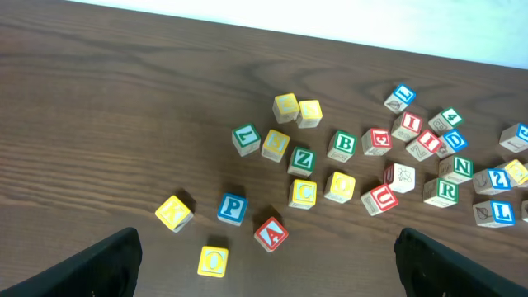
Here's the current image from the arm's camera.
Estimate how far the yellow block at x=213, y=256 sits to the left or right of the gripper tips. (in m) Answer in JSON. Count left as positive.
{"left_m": 0.059}

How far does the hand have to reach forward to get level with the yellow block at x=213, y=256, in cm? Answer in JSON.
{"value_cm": 14.6}

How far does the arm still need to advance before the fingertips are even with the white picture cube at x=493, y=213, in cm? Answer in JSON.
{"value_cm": 21.3}

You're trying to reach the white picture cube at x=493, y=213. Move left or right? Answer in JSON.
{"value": "right"}

